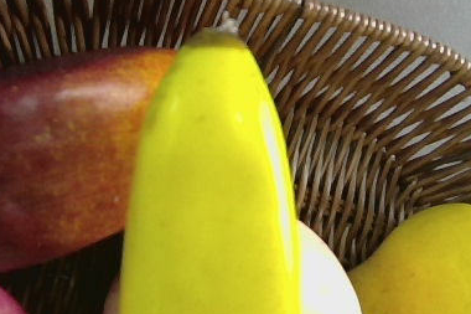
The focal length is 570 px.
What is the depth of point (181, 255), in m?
0.11
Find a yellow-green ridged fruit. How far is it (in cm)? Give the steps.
Pixel: (211, 297)
Edge pixels: (128, 218), (294, 218)
Size in pixels = 294 - 128 = 166 px
Physical size ≈ 3.4 cm
Distance = focal length * physical size / size in pixels = 570 * 3.4 / 166 = 11.7 cm
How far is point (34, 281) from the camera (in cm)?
19.8
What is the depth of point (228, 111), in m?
0.12
